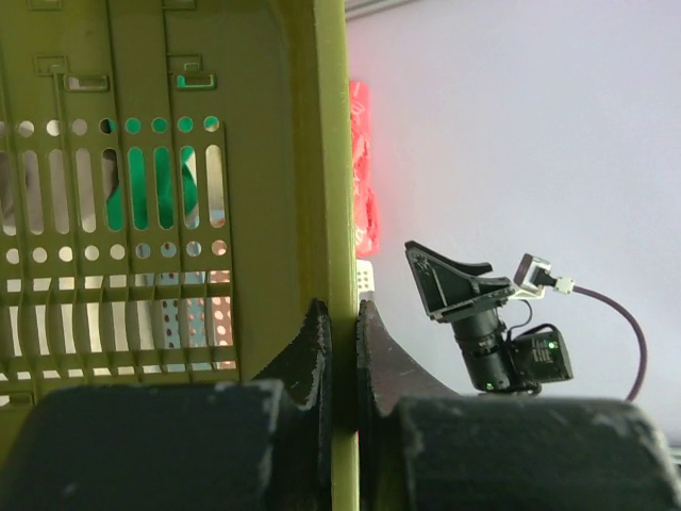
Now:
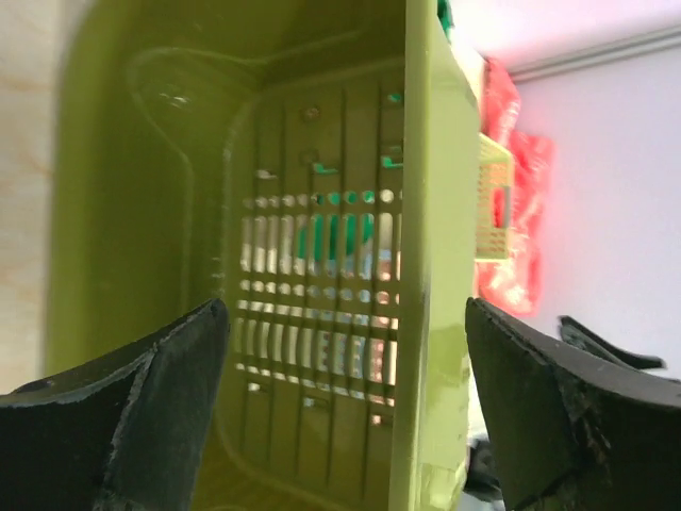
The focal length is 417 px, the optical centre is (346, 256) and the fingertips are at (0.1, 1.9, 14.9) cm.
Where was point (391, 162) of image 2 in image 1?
[184, 82]
